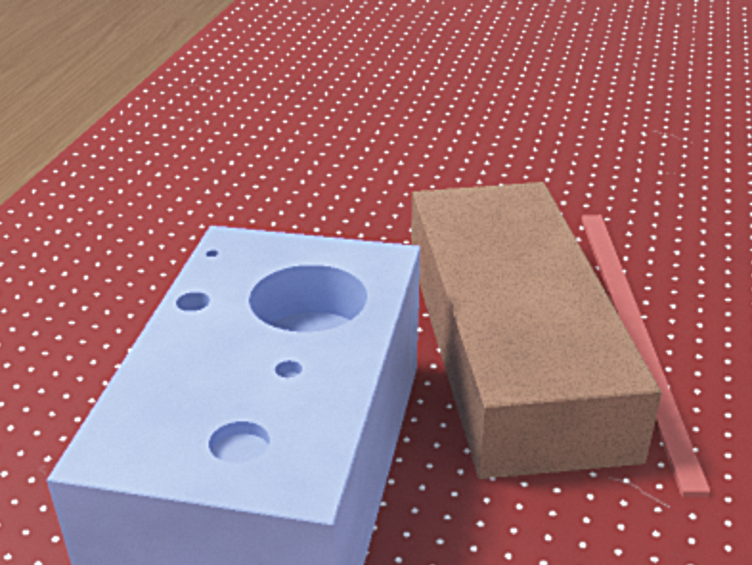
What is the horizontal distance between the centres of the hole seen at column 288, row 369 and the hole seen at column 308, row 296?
4.7 cm

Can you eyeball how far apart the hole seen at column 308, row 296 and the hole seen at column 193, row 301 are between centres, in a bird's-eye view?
4.7 cm

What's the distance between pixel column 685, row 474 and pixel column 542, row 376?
7.3 cm

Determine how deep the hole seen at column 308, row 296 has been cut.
2.5 cm

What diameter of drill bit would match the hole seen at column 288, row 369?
1.0 cm

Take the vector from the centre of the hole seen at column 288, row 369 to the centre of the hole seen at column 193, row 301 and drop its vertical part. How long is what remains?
6.1 cm

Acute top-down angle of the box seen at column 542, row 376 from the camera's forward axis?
8 deg

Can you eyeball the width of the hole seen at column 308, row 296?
4.8 cm

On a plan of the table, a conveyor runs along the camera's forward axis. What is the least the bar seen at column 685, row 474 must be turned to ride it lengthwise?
1 deg

